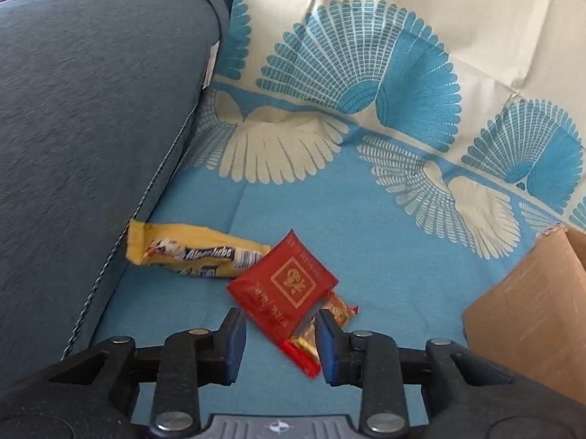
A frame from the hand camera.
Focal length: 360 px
Going from the red packet at 286,283 to the yellow candy pack at 192,250 in camera left/right, up/down and forward/back terms: 6 cm left, 2 cm up and 2 cm back.
Moving the box at 581,320 over to the yellow candy pack requires a horizontal shift in the frame to the left.
Toward the yellow candy pack, the box at 581,320 must move in the image in this vertical direction: up.
